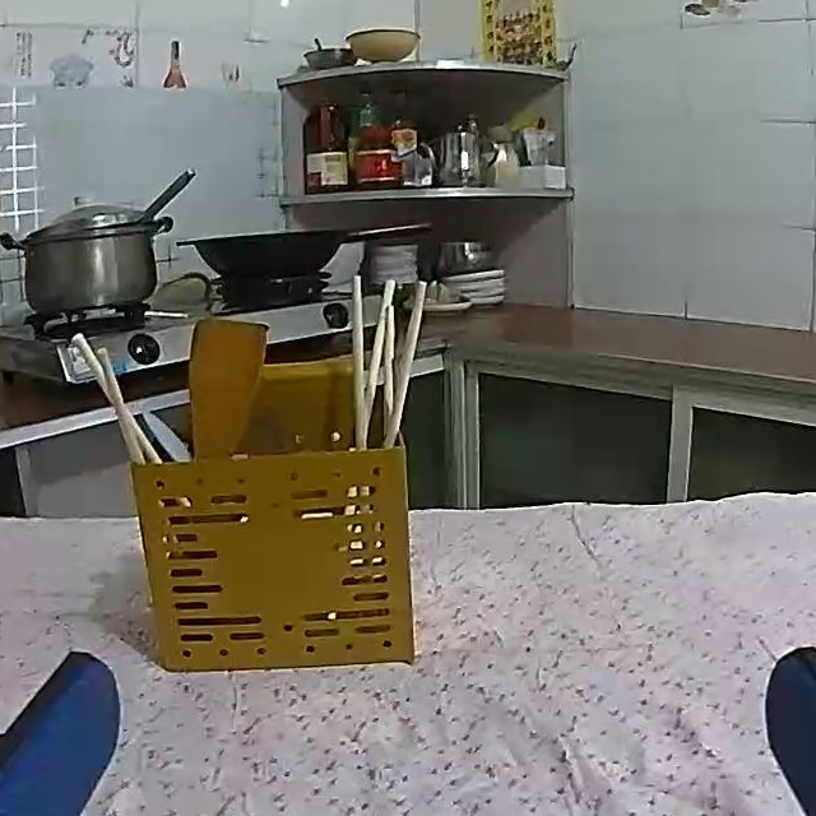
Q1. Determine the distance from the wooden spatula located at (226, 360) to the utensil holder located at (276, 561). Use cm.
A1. 12.7cm

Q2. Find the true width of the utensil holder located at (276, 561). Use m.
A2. 0.151m

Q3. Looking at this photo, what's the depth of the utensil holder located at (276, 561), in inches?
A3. 16.9in

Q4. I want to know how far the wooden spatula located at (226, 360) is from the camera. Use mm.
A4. 465mm

